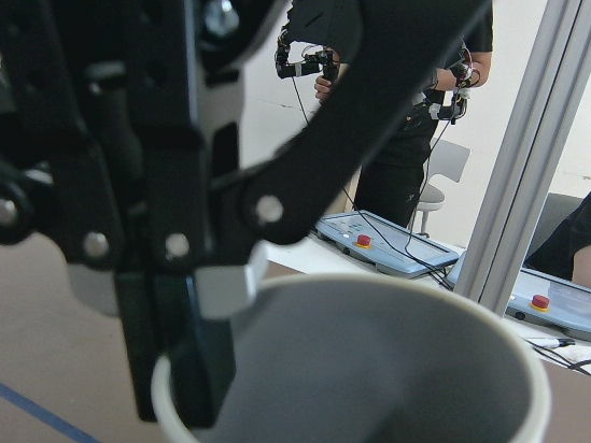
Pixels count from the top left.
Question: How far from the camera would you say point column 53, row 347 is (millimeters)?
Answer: 458 millimeters

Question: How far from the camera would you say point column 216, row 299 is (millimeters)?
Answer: 106 millimeters

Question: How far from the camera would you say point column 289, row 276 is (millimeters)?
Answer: 141 millimeters

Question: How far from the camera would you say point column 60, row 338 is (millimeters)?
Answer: 473 millimeters

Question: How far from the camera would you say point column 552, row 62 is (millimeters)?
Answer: 512 millimeters

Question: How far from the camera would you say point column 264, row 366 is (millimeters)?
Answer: 138 millimeters

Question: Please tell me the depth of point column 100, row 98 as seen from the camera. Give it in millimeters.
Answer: 96 millimeters

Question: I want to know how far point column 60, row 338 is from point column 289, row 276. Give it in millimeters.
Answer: 411 millimeters

